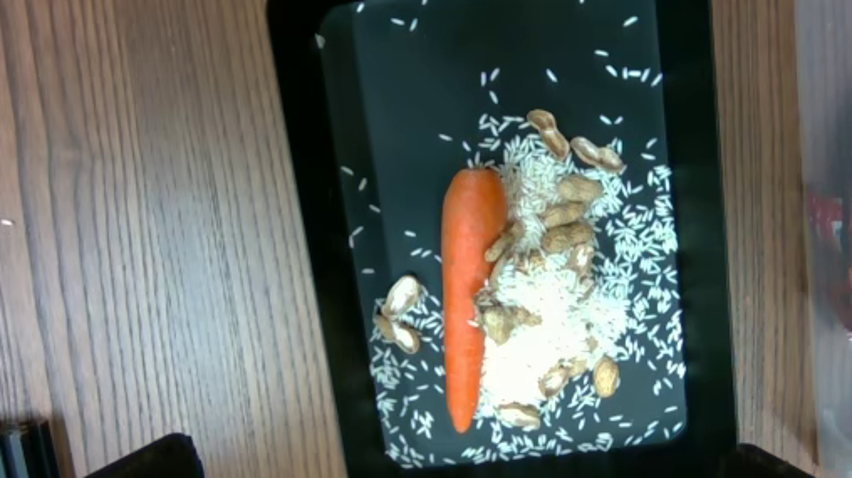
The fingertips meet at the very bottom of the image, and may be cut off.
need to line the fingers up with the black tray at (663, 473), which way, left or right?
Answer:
From what I can see, right.
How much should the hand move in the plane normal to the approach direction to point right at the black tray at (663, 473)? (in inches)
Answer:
Move the gripper 4.3 in right and 6.1 in down.
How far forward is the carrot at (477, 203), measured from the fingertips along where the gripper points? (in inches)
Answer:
About 6.8 in along the axis.
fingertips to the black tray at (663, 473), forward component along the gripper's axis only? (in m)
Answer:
0.147 m ahead.
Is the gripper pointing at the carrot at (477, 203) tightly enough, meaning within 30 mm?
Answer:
Yes.
